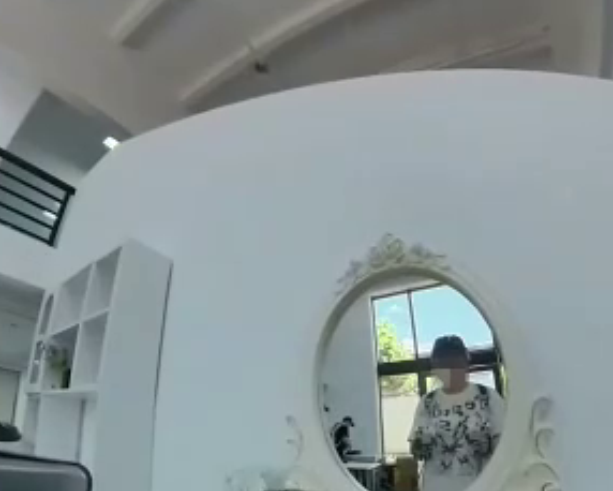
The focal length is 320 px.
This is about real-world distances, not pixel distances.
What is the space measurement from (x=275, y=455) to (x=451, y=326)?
0.566 metres

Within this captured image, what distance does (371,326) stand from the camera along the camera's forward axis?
32.46 inches

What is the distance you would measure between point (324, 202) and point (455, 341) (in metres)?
0.615

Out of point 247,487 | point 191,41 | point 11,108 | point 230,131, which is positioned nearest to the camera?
point 247,487

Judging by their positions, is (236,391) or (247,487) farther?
(236,391)

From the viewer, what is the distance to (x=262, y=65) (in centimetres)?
491.4

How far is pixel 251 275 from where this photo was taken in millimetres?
1122

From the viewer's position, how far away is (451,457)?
1.869ft

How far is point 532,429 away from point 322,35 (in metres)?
5.318

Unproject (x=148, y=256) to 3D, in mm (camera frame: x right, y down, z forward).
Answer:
(-713, 27, 1390)

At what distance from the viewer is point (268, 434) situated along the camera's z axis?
0.786 meters

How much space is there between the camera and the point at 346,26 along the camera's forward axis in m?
4.486

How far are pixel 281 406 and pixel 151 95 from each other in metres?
5.709

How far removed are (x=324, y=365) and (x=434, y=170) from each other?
2.125ft

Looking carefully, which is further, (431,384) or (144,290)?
(144,290)

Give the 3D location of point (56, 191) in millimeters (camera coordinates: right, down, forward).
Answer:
(-3010, -806, 3423)

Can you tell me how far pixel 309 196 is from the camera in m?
1.164

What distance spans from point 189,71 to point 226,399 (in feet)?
18.713

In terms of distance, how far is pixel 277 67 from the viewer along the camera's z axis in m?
4.946

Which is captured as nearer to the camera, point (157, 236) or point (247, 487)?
point (247, 487)

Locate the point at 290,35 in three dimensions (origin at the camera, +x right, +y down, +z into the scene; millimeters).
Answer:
(-188, -3112, 4615)

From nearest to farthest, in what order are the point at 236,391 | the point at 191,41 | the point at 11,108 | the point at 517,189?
the point at 517,189 < the point at 236,391 < the point at 11,108 < the point at 191,41

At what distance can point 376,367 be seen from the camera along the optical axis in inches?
30.13
